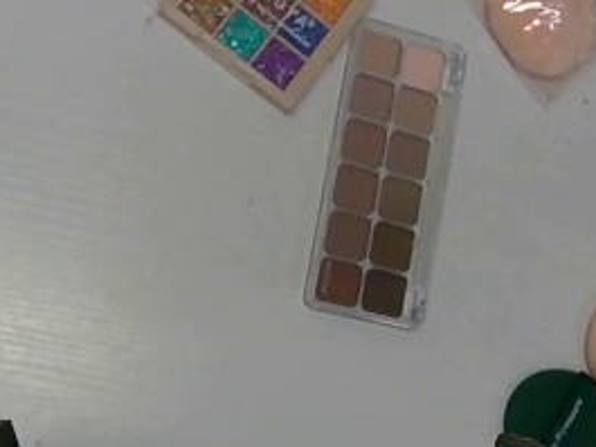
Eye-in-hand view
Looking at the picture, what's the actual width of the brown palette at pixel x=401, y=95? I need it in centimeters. Probably around 5.1 cm.
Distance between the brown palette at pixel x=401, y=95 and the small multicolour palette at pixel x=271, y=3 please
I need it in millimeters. approx 69 mm
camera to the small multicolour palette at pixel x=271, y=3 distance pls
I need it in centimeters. I'd estimate 37.9 cm.
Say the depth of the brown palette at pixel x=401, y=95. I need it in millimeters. About 391 mm from the camera.
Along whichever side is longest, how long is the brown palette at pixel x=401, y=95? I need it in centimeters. Maybe 13.1 cm.
